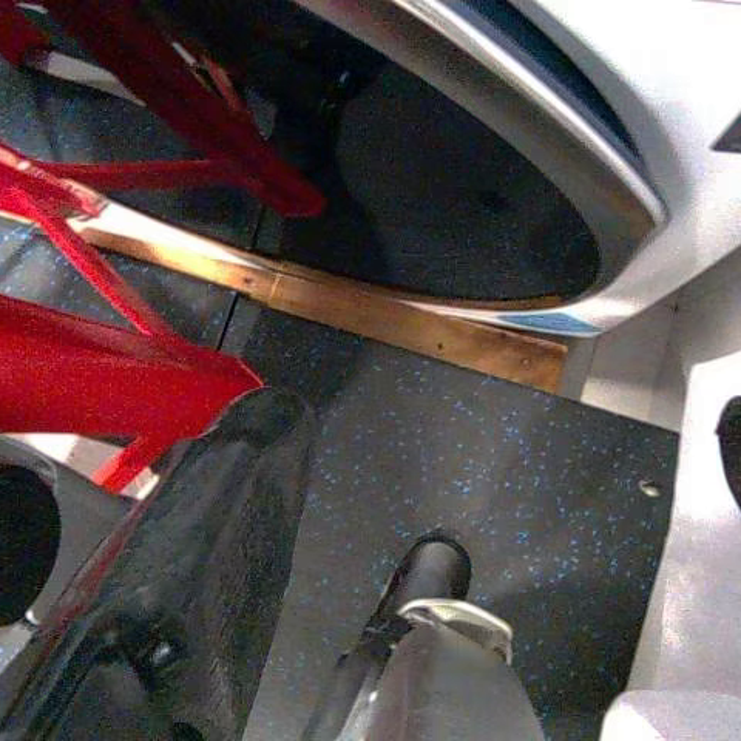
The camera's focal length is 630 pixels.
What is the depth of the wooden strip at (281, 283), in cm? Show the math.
Real size ≈ 59.6 cm
Endpoints: (74, 219), (560, 370)
Size in the image = √((560 - 74)² + (370 - 219)²) = 509 px
Distance = focal length × real size / size in the image = 630 × 59.6 / 509 = 73.8 cm
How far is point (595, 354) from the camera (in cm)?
82.1
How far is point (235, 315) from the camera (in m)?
0.679
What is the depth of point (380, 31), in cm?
17.3
